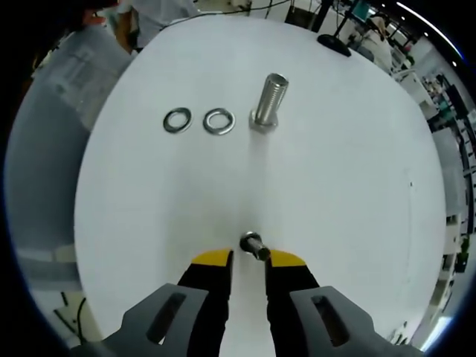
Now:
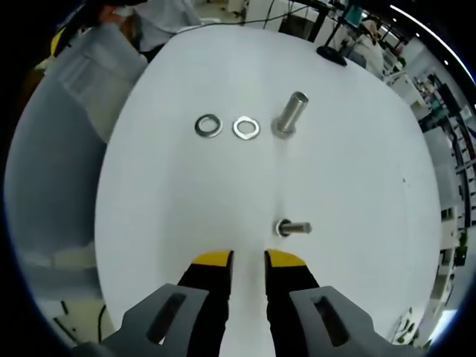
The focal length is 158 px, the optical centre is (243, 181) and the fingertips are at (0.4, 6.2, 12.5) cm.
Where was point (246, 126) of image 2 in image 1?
[220, 120]
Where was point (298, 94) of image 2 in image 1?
[274, 76]
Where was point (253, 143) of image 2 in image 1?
[227, 138]
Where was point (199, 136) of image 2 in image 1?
[167, 132]
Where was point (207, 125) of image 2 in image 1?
[176, 120]
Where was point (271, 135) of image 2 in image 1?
[249, 129]
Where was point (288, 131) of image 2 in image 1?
[268, 123]
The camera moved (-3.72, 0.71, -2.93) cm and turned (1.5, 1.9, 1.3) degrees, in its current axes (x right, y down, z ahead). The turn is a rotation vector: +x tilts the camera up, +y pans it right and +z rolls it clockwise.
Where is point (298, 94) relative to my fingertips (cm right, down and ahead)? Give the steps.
Same point in image 1: (274, 76)
Lens distortion: too large to triangulate
Depth ≈ 14.2 cm
Right of the camera ≈ 5.8 cm
Down from the camera ≈ -9.3 cm
From the fingertips = (right, down, depth) - fingertips = (5.8, -9.3, 14.2) - (0.4, 6.2, 12.5) = (5.4, -15.5, 1.7) cm
Would the fingertips close on that exact spot? no
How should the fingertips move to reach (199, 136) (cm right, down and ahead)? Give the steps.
Same point in image 1: (167, 132)
Lens distortion: too large to triangulate
Depth ≈ 18.6 cm
Right of the camera ≈ -5.5 cm
Down from the camera ≈ -5.6 cm
From the fingertips = (right, down, depth) - fingertips = (-5.5, -5.6, 18.6) - (0.4, 6.2, 12.5) = (-5.9, -11.8, 6.1) cm
Would the fingertips close on that exact spot? no
